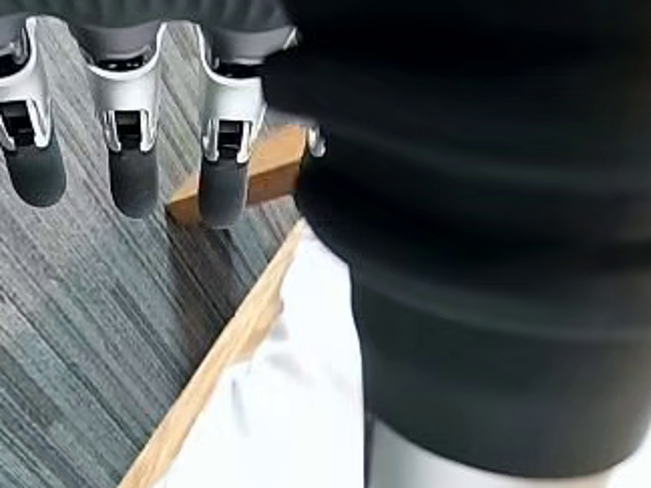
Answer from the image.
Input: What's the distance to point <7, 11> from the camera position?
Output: about 7.9 cm
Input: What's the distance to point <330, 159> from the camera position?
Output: about 6.4 cm
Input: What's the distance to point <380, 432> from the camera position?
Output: about 6.6 cm
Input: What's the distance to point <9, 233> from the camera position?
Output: about 55.7 cm
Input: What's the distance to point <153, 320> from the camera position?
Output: about 69.5 cm
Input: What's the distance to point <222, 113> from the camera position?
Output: about 16.2 cm
